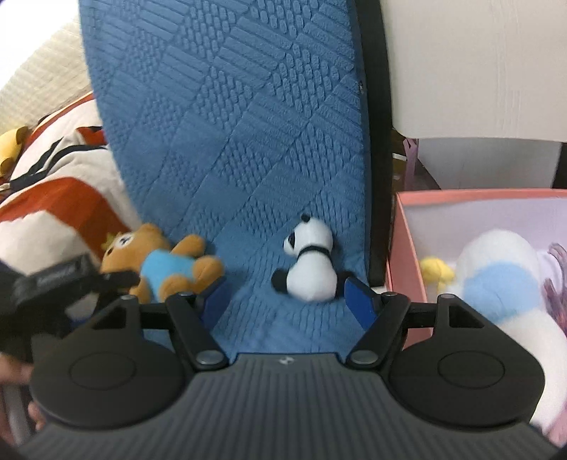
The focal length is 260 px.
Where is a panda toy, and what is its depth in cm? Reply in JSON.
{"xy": [312, 280], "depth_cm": 27.0}
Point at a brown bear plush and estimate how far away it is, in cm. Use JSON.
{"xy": [168, 272], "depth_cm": 27.4}
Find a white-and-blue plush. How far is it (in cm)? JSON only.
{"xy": [499, 280], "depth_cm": 15.3}
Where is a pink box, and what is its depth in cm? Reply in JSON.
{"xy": [436, 222], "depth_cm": 24.6}
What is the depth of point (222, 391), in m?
0.048
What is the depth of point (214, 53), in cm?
19.8
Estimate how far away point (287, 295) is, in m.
0.299
